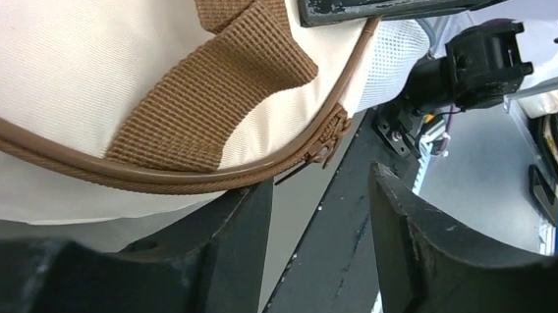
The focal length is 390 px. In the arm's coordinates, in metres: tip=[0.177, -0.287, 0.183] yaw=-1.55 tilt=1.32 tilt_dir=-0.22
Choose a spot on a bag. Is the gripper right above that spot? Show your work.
Bag: at (166, 83)
Going straight down, the gripper lands at: (155, 213)
Error right in the picture ≈ -0.069 m, after correcting for the viewing angle (in raw pixels, the point is right of the landing spot)
Error up in the picture ≈ 0.008 m
Picture right, in the arm's axes = (cos(yaw), sin(yaw)) = (cos(-1.55), sin(-1.55)) = (0.021, -1.000)
Picture up, in the arm's axes = (-sin(yaw), cos(yaw)) = (1.000, 0.021)
Move = error right · picture right + error up · picture up = -0.069 · (0.021, -1.000) + 0.008 · (1.000, 0.021) = (0.007, 0.069) m
Goal = tip + move = (0.177, -0.287) + (0.007, 0.069) = (0.184, -0.218) m
Distance to move = √(0.007² + 0.069²) = 0.069 m
Lined up (within 0.02 m)? 0.069 ≥ 0.02, so no
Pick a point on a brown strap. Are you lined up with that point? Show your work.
Brown strap: at (177, 130)
Going straight down, the gripper lands at: (155, 213)
Error right in the picture ≈ -0.063 m, after correcting for the viewing angle (in raw pixels, the point is right of the landing spot)
Error up in the picture ≈ -0.002 m
Picture right, in the arm's axes = (cos(yaw), sin(yaw)) = (cos(-1.55), sin(-1.55)) = (0.021, -1.000)
Picture up, in the arm's axes = (-sin(yaw), cos(yaw)) = (1.000, 0.021)
Move = error right · picture right + error up · picture up = -0.063 · (0.021, -1.000) + (-0.002) · (1.000, 0.021) = (-0.003, 0.063) m
Goal = tip + move = (0.177, -0.287) + (-0.003, 0.063) = (0.174, -0.224) m
Distance to move = √((-0.003)² + 0.063²) = 0.063 m
Lined up (within 0.02 m)? 0.063 ≥ 0.02, so no
